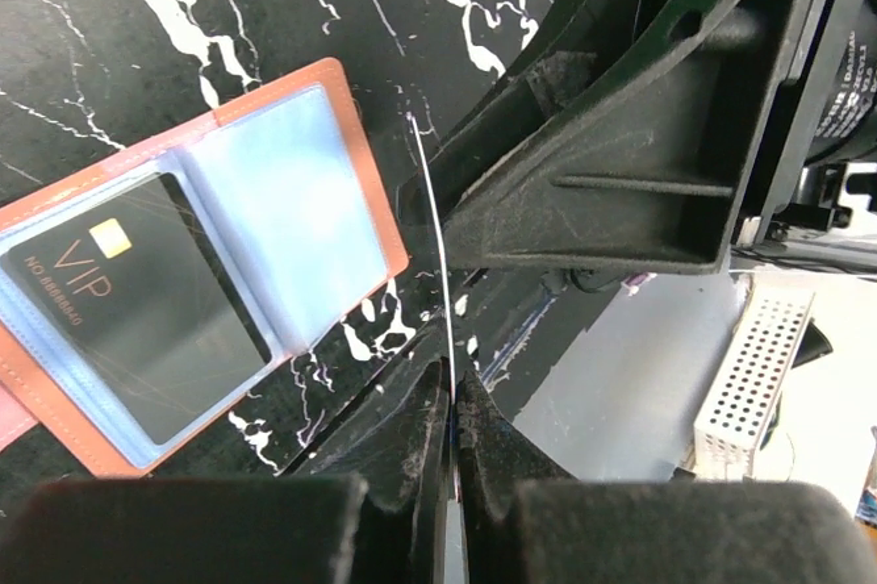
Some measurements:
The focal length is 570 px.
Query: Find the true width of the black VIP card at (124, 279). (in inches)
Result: 2.1
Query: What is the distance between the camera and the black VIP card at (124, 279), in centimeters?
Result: 18.5
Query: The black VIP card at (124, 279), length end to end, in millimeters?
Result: 83
